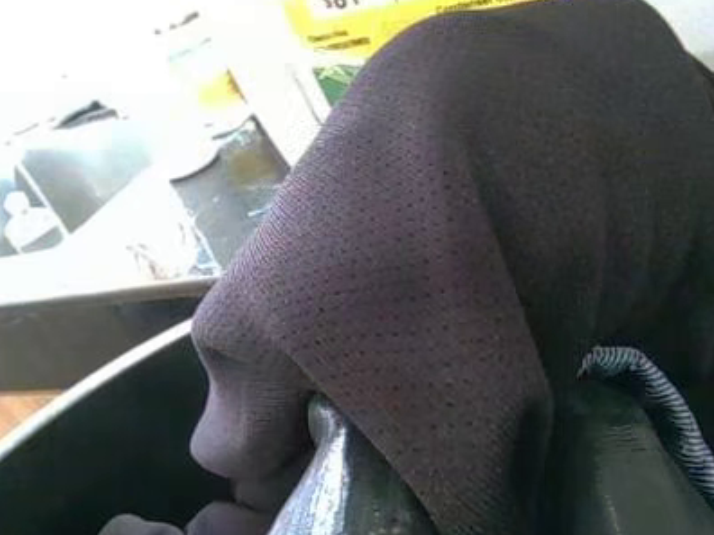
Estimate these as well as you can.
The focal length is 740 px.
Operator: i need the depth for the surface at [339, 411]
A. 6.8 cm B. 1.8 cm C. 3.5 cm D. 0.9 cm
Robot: A.
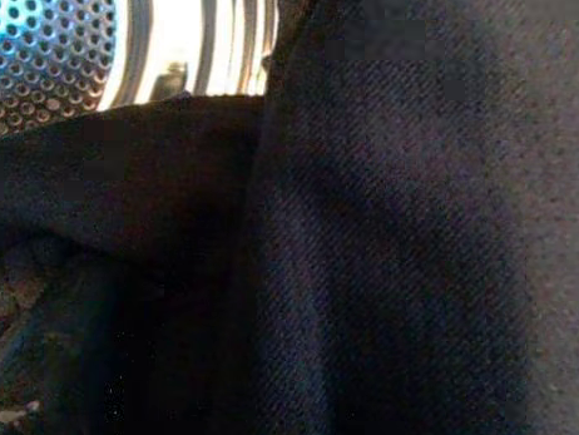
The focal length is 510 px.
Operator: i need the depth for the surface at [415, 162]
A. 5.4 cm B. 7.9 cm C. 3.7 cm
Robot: A.
